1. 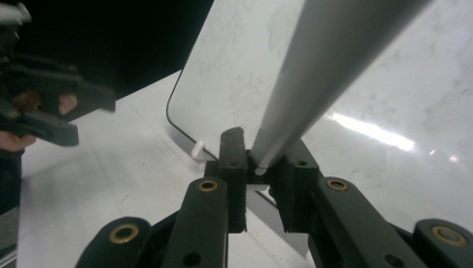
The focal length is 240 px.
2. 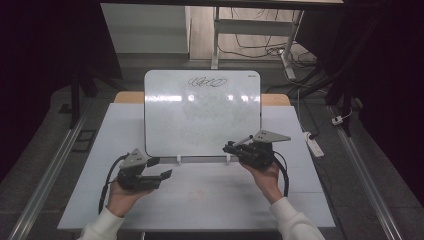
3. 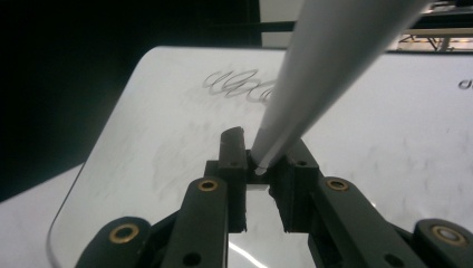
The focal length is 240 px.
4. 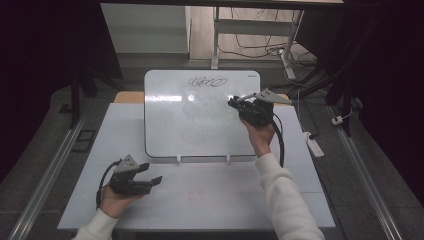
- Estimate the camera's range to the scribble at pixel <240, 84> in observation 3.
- around 9.0in
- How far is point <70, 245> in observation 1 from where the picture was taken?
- around 10.1in
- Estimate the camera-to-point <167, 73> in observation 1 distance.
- around 26.6in
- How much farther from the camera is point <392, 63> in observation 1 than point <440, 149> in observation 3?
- 1.1in
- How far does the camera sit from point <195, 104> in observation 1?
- around 12.4in
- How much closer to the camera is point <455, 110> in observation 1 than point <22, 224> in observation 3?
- 9.3in
